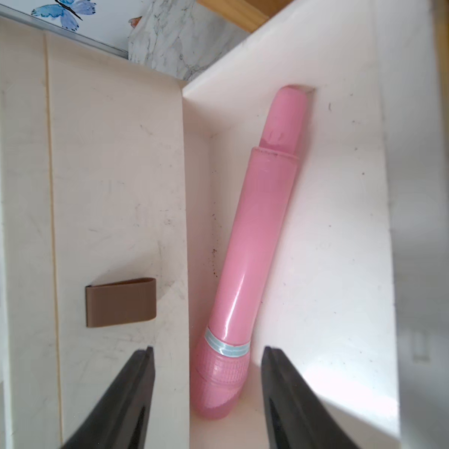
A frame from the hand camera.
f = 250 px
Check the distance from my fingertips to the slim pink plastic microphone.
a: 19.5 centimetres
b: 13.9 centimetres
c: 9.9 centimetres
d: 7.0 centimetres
c
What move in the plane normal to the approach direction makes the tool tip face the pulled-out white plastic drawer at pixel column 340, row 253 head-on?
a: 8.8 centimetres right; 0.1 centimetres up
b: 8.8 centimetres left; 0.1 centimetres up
a
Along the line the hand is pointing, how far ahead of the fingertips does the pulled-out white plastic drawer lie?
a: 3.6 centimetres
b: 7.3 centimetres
b
